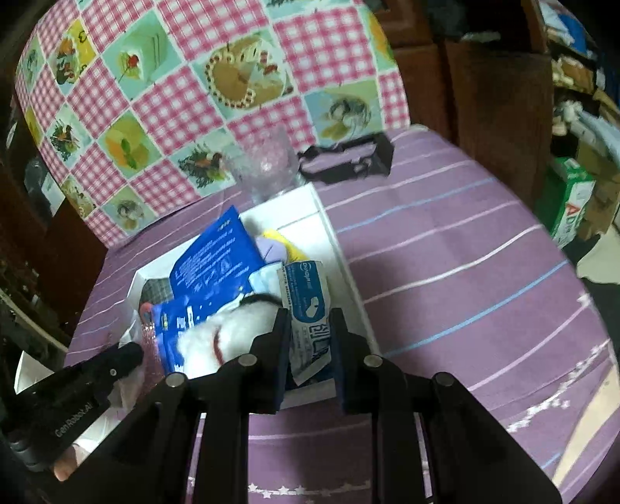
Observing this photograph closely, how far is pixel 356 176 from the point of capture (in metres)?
0.29

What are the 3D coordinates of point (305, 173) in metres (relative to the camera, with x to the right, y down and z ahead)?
(-0.002, -0.111, 0.311)

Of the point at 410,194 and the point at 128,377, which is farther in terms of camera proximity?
the point at 410,194

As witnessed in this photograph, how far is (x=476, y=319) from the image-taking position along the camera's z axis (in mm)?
131

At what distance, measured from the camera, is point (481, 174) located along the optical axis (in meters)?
0.21

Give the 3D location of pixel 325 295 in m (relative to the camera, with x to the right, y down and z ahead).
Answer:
(0.011, 0.023, 0.136)

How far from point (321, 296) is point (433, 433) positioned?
9.5cm

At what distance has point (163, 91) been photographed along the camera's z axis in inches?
9.72

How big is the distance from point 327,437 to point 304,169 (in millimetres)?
345

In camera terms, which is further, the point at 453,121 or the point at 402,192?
the point at 453,121

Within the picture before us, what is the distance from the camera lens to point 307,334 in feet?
0.40

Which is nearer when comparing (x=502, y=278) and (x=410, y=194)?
(x=502, y=278)

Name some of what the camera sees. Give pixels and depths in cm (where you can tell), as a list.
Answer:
- box [333,240]
- plush toy [217,337]: 12.9 cm

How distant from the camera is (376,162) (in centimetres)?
26.2

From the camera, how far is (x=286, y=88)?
0.951ft

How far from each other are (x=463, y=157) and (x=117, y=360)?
0.42 m

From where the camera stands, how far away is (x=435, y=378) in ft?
0.22

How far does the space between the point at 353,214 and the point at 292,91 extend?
0.720 ft
